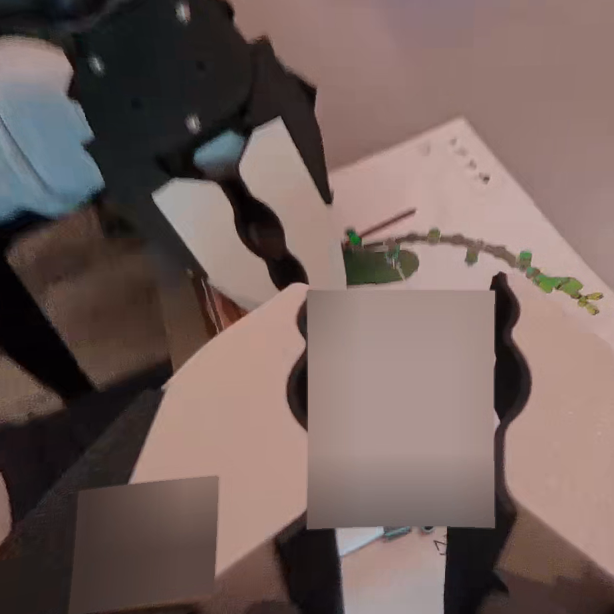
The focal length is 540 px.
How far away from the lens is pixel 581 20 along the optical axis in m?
0.331

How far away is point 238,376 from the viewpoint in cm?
9.8

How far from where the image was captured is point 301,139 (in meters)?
0.234

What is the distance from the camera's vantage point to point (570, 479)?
0.069 metres

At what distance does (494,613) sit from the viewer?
0.160m

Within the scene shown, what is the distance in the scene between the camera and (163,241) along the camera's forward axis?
0.807ft
